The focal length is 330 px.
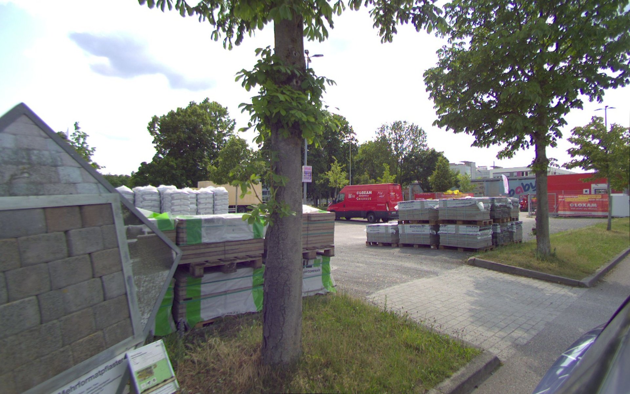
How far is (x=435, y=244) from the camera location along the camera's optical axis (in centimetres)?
927

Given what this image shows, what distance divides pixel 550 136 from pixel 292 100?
7.71 metres

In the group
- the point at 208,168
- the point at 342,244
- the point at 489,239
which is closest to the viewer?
the point at 489,239

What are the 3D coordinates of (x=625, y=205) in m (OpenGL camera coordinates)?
(16.19, -0.62, -16.76)

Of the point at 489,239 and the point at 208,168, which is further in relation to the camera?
the point at 208,168

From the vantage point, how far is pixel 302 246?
35.1ft

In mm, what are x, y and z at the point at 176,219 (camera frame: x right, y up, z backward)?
(-1403, -268, -3405)

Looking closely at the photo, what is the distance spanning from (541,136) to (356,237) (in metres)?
7.45

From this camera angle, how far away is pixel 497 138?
8756 millimetres

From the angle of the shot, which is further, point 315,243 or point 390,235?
point 315,243

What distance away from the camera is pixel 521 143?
9170mm

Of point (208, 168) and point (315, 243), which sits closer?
point (315, 243)

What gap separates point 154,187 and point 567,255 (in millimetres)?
15383

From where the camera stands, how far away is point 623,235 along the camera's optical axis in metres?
11.7

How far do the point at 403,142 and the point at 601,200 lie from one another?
44179 millimetres

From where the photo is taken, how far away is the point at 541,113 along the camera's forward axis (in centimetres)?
742

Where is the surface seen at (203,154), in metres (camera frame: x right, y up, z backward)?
(-19.35, 6.75, -58.69)

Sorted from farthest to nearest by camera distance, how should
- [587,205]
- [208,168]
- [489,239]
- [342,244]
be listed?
1. [587,205]
2. [208,168]
3. [342,244]
4. [489,239]

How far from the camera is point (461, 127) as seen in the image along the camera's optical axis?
315 inches

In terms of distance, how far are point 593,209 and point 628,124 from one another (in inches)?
681

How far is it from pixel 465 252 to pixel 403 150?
62.3 metres

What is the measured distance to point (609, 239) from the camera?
36.0ft

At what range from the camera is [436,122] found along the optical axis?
7.93 metres
